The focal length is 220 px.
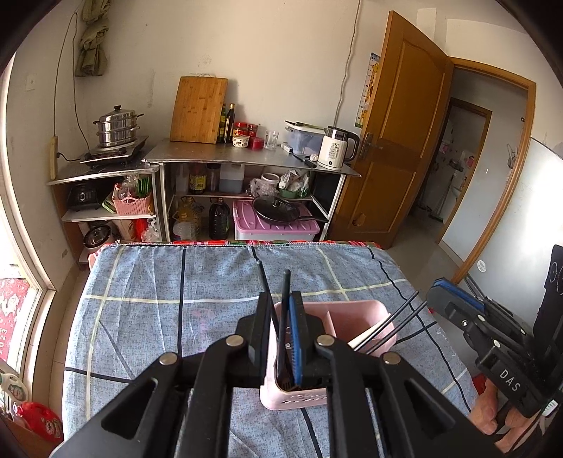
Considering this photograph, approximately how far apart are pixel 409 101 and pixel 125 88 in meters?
1.865

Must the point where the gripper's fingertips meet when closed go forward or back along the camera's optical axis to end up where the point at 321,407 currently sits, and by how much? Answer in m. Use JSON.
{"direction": "forward", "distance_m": 0.114}

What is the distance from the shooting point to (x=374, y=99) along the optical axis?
1.005 metres

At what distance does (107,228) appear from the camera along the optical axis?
1.062 meters

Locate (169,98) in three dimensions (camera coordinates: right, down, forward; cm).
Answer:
(-68.0, -89.7, 100.8)

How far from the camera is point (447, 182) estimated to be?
2.868 m

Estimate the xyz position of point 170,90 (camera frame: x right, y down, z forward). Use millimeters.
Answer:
(-667, -944, 976)

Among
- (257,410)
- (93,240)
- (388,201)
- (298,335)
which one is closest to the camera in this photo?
(298,335)

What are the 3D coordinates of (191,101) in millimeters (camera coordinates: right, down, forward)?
(-526, -852, 1030)

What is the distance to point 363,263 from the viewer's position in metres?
0.535

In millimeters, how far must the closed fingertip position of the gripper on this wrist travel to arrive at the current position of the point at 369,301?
174

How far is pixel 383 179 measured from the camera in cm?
139.6

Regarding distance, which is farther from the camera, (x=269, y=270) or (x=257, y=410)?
(x=269, y=270)

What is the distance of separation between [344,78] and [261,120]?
0.709 metres

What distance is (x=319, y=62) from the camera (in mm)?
1081

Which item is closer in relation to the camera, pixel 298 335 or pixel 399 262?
pixel 298 335

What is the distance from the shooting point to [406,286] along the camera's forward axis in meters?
0.492

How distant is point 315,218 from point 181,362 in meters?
1.225

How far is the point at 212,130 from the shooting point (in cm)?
115.9

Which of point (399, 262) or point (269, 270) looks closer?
point (269, 270)

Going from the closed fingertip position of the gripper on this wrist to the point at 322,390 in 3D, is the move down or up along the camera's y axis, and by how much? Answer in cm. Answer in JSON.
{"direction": "down", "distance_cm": 11.9}

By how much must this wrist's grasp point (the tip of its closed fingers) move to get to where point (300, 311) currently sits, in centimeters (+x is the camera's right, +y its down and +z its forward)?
(1.1, -0.1, -3.0)

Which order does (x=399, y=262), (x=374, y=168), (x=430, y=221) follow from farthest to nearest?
(x=430, y=221) > (x=399, y=262) > (x=374, y=168)

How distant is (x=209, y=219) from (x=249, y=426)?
4.737 feet

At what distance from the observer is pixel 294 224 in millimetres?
1340

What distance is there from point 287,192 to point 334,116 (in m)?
0.686

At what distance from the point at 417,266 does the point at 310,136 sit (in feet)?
5.352
